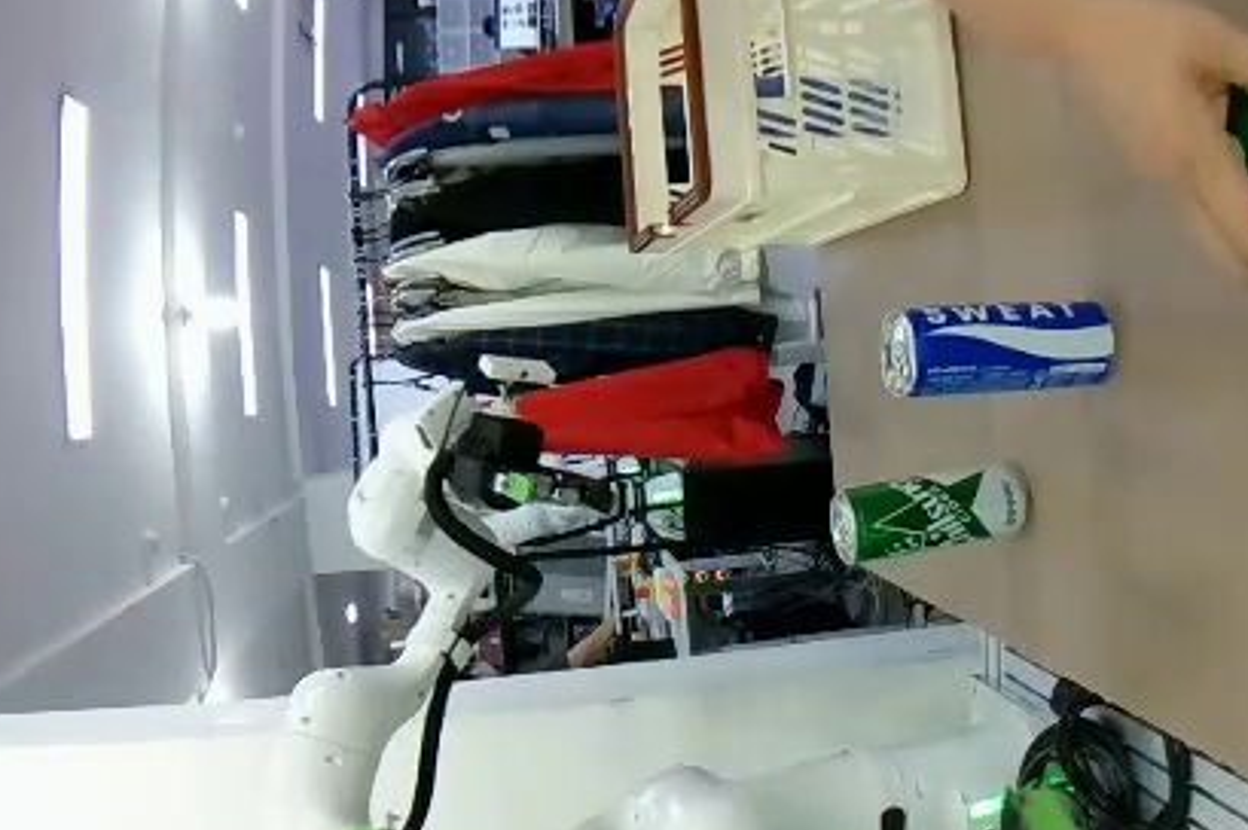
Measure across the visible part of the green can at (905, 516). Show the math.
True size ≈ 14.0 cm
Endpoints: (830, 529), (1026, 496)
Apparent size = √((1026 - 830)² + (529 - 496)²) = 199 px
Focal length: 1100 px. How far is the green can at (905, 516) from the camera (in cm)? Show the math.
Distance from the camera = focal length · true size / apparent size = 1100 · 14.0 / 199 = 77.4 cm
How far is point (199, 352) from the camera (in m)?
4.400
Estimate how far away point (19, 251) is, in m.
2.608
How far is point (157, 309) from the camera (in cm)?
390.3
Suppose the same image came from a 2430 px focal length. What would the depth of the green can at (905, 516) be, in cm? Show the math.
Distance from the camera = focal length · true size / apparent size = 2430 · 14.0 / 199 = 171.0 cm
